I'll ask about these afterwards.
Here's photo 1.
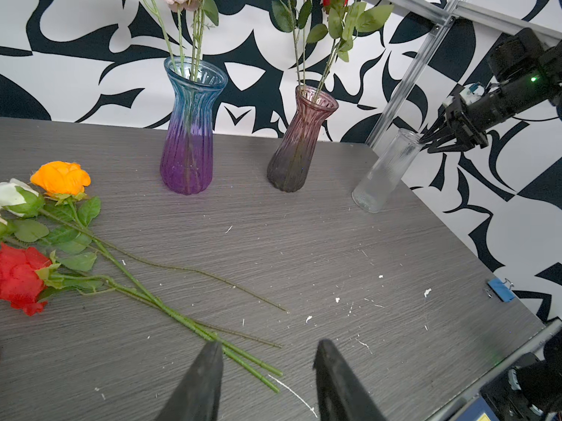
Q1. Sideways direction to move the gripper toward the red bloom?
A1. left

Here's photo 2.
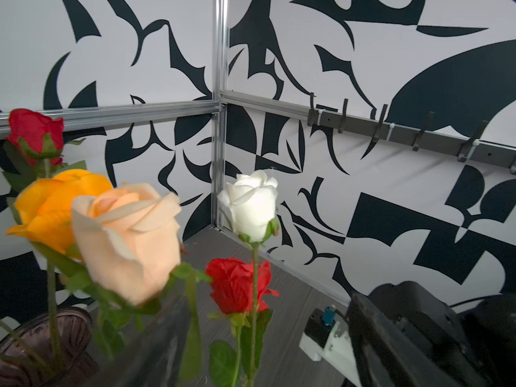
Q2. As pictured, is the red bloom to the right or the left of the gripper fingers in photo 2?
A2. left

